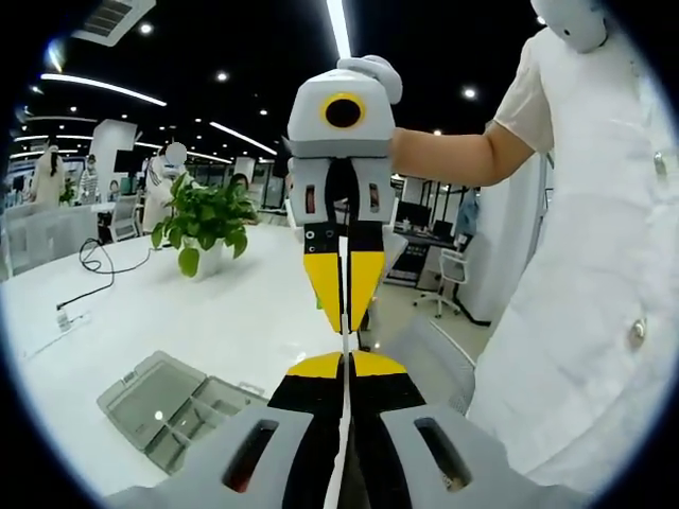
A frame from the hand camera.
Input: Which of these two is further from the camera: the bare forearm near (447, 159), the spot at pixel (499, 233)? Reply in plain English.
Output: Between the bare forearm near (447, 159) and the spot at pixel (499, 233), the object deeper in the scene is the spot at pixel (499, 233).
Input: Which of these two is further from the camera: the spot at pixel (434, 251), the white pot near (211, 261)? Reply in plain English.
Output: Between the spot at pixel (434, 251) and the white pot near (211, 261), the object deeper in the scene is the spot at pixel (434, 251).
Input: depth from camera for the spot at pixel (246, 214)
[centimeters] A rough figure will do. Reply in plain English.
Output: Along the camera's viewing axis, the spot at pixel (246, 214) is 65 centimeters out.
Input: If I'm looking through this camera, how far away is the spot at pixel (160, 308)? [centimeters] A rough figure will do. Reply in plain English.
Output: Looking through the camera, the spot at pixel (160, 308) is about 39 centimeters away.
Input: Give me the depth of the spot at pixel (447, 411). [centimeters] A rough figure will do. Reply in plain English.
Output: Measured from the camera, the spot at pixel (447, 411) is 5 centimeters away.
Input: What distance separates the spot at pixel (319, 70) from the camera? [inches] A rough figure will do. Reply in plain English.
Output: In this image, the depth of the spot at pixel (319, 70) is roughly 104 inches.
